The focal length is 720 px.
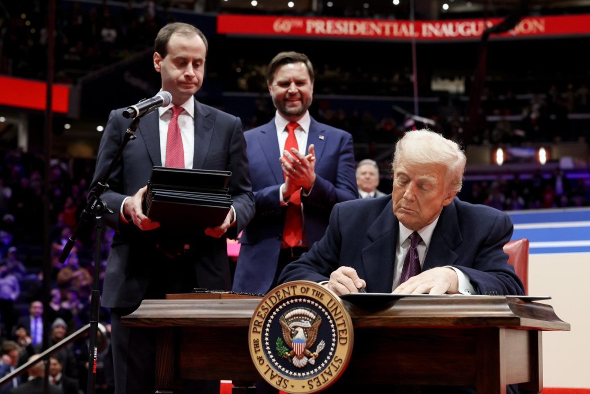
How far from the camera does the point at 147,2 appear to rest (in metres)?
17.1

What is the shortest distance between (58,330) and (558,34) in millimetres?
14960

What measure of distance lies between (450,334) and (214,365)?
0.51 meters

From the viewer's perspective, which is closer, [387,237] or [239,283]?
[387,237]

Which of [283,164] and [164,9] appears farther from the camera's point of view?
[164,9]

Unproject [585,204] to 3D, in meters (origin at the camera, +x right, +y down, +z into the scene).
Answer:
(6.14, 0.15, 15.23)

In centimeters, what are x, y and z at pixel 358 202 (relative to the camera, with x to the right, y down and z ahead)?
(20, 2, 220)

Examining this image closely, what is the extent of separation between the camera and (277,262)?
2898mm

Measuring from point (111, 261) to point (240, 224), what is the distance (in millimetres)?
463

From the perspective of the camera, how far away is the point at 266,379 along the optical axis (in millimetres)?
1402

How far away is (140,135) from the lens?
261 cm

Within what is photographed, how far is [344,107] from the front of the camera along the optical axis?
1889 cm

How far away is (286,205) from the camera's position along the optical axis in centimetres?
293

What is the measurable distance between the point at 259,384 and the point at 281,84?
1.28 m

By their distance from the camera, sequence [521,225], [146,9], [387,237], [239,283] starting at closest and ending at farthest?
[387,237], [239,283], [521,225], [146,9]

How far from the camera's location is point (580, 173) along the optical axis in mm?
16618

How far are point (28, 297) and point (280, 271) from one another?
7.53 m

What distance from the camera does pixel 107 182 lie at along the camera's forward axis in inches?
102

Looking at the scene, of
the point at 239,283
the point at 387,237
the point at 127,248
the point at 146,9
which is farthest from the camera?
the point at 146,9

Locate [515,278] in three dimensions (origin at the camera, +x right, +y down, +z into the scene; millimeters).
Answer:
(584, 216, 1903)

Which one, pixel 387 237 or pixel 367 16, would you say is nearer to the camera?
pixel 387 237

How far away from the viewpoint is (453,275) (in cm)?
170

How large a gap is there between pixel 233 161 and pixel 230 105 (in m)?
16.0
